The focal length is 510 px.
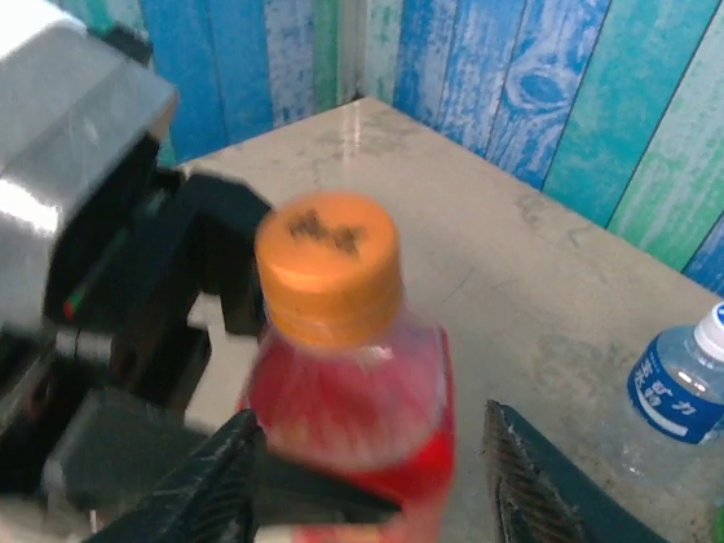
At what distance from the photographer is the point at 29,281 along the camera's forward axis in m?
0.078

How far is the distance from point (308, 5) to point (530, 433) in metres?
0.762

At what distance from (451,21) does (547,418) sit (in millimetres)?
507

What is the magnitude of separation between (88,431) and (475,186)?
58.5cm

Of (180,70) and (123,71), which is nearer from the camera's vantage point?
(123,71)

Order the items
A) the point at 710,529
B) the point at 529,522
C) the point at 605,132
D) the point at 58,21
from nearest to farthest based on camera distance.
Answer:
the point at 529,522 < the point at 58,21 < the point at 710,529 < the point at 605,132

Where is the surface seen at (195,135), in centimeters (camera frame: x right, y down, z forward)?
(-23.6, -19.4, 71.6)

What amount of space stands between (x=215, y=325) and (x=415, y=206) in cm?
27.3

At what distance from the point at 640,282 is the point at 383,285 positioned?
0.515 metres

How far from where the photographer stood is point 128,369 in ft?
0.428

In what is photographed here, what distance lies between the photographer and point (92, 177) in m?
0.074

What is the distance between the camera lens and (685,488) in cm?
37.5

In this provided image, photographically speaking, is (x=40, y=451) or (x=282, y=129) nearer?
(x=40, y=451)

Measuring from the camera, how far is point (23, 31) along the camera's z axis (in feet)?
0.299

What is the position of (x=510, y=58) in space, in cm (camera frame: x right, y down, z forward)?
(18.1, -26.0, 61.1)

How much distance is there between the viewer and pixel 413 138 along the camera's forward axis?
0.714 meters

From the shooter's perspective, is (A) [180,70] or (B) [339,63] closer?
(A) [180,70]

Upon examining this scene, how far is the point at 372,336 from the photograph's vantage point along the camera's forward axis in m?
0.106

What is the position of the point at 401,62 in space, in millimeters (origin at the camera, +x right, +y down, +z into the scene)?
(59, -312, 749)

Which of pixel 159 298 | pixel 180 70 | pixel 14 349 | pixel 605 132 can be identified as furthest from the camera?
pixel 180 70

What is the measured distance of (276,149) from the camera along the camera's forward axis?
683mm

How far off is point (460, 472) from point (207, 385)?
0.215 metres

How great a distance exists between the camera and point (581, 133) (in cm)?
58.0
